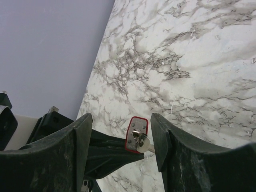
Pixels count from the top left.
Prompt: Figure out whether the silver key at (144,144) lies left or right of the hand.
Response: That's right.

